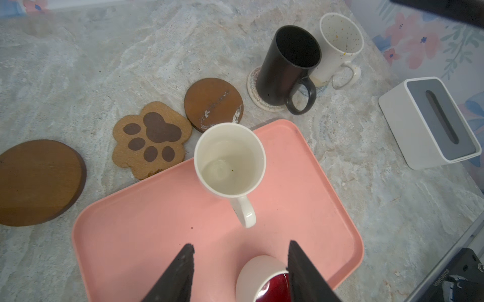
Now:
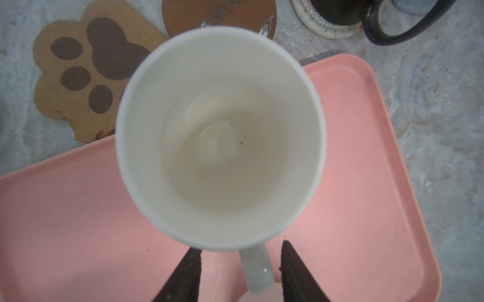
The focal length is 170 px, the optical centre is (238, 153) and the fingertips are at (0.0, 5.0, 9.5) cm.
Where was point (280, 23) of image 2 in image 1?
[245, 107]
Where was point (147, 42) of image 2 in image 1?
[176, 122]
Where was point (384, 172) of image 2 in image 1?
[317, 179]
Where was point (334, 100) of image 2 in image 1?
[280, 142]
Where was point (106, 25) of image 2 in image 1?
[154, 115]
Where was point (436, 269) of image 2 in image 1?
[358, 235]
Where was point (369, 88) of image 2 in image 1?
[297, 135]
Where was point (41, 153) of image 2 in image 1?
[111, 189]
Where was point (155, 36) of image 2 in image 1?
[180, 119]
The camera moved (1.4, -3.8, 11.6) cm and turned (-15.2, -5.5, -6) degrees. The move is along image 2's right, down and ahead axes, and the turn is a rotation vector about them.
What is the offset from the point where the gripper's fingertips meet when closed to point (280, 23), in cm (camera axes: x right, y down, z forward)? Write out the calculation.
Same point in image 1: (245, 107)
Lens distortion: small, but non-square pixels can throw off triangulation
Estimated depth ≈ 16.9 cm
Right of the camera ≈ 4.2 cm
Down from the camera ≈ -12.1 cm
Offset = (right, down, depth) − fingertips = (4.2, -12.1, 16.9) − (0.0, 5.0, 9.5) = (4.2, -17.1, 7.4) cm
Is that point where the fingertips would close? no
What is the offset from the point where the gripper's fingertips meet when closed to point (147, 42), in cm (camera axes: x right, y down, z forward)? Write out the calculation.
Same point in image 1: (176, 122)
Lens distortion: small
Corrected for the turn = (176, 122) rotated by (15.2, 5.5, 6) degrees = (195, 67)
Parallax in x = 195 − 147 = 48 px
Pixels from centre = 195 − 238 = -43 px
Depth = (focal length × move right − pixels from centre × move ahead) ÷ parallax = (170 × 1.4 − (-43) × 11.6) ÷ 48 = (238 − (-498.8)) ÷ 48 = 736.8 ÷ 48 = 15.3 cm
Right of the camera ≈ -8.1 cm
Down from the camera ≈ -9.4 cm
Offset = (right, down, depth) − fingertips = (-8.1, -9.4, 15.3) − (0.0, 5.0, 9.5) = (-8.1, -14.4, 5.8) cm
Is that point where the fingertips would close? no
